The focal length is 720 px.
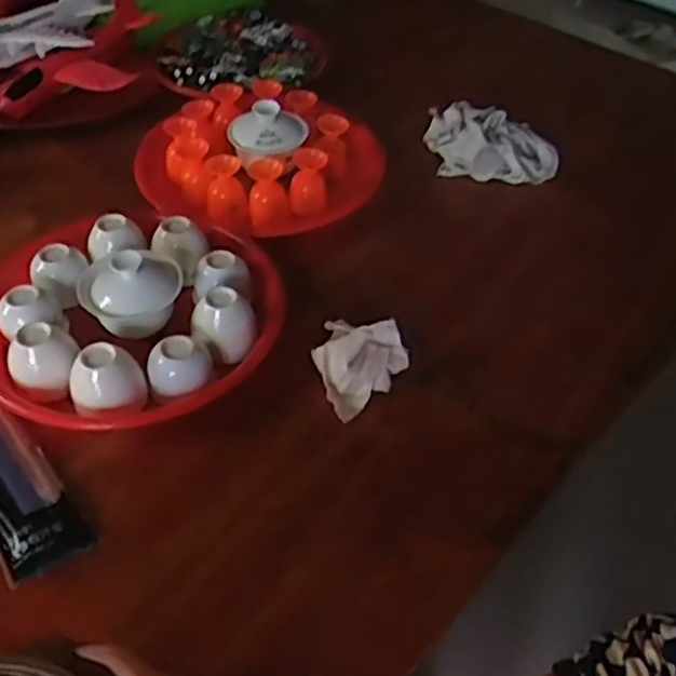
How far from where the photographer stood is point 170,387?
1.858ft

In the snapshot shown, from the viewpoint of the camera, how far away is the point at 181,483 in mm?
522

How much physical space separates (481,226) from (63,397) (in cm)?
52.1

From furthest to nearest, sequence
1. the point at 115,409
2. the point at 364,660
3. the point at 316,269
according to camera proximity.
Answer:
the point at 316,269 → the point at 115,409 → the point at 364,660

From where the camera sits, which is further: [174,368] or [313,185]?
[313,185]

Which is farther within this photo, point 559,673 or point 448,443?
point 448,443

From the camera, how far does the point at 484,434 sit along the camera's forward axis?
581mm

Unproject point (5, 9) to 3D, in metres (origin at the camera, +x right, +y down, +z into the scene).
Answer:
(-0.403, -0.399, 0.879)

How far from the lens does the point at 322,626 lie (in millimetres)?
483

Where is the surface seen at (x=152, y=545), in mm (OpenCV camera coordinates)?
(-127, 143, 498)

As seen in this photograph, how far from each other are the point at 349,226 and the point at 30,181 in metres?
0.340

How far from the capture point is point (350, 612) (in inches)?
19.21

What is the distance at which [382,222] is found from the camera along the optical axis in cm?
73.6

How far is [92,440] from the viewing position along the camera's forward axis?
0.527 metres

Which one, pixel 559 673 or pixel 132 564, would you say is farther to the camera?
pixel 132 564

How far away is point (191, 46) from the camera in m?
0.905

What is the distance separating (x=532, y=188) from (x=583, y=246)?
174mm

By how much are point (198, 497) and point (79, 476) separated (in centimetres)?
8.5

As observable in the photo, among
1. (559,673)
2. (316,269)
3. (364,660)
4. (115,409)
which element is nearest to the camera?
(559,673)

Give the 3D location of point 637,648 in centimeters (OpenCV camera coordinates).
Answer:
(14.8, 15.4, 35.8)

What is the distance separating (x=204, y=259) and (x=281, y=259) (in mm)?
72

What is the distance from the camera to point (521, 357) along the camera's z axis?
0.640 m

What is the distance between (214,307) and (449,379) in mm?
201
